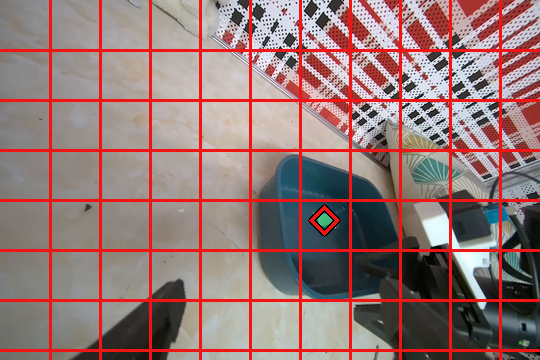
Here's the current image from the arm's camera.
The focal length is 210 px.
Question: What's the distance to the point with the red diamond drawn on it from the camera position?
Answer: 13.7 inches

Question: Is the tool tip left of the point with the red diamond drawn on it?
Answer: yes

